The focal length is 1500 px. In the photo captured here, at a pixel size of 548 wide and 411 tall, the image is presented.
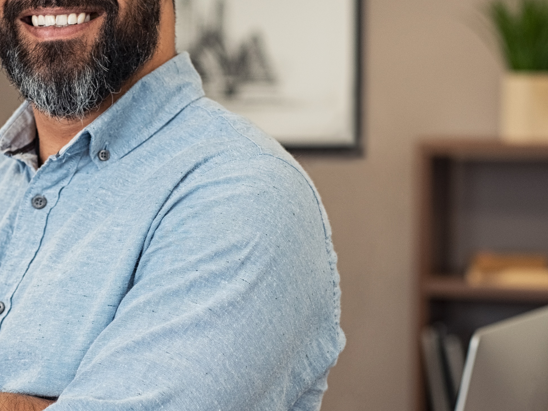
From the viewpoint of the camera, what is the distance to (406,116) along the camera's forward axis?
5678 millimetres

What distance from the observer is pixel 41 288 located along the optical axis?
158cm

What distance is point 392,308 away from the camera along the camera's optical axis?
5708 millimetres

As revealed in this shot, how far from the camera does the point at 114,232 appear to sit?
1.58m

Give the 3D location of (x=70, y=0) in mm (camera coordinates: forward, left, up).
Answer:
(1646, 225, 227)

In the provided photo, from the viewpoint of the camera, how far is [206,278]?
4.84ft

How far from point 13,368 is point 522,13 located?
397cm

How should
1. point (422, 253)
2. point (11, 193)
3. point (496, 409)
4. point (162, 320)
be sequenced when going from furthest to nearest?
point (422, 253) > point (496, 409) > point (11, 193) > point (162, 320)

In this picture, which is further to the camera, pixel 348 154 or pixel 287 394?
pixel 348 154

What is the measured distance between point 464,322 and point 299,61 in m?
1.16

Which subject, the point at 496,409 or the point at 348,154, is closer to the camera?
the point at 496,409

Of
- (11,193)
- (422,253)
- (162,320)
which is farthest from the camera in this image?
(422,253)

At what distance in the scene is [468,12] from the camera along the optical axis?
5624 millimetres

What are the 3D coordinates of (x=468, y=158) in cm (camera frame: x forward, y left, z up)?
(564, -72, 18)

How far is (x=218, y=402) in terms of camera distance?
1423 millimetres

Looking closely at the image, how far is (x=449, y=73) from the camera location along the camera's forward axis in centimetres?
565

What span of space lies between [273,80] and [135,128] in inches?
162

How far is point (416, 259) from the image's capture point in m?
5.38

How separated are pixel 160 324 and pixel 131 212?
175 millimetres

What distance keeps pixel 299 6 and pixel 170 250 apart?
4283 millimetres

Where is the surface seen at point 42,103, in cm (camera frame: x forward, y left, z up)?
(168, 26, 12)

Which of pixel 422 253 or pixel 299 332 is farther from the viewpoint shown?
pixel 422 253

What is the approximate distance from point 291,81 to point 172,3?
13.0ft
